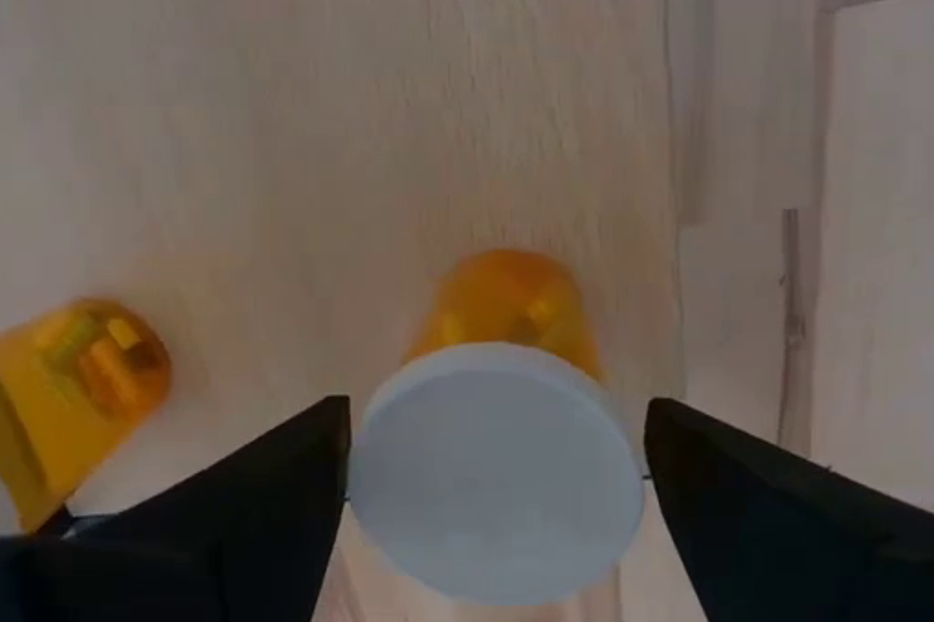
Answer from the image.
### In order to align with the bottle seen at [2, 422], should the arm translate left or right?
(A) left
(B) right
A

### To get my fingers lined up with the white cap seen at [496, 487], which way and how far do I move sideways?
left by 0.2 in

### I want to know how far the bottle seen at [2, 422] is from the camera.
(A) 17.3 in
(B) 4.7 in
(C) 11.2 in
(D) 7.2 in
B

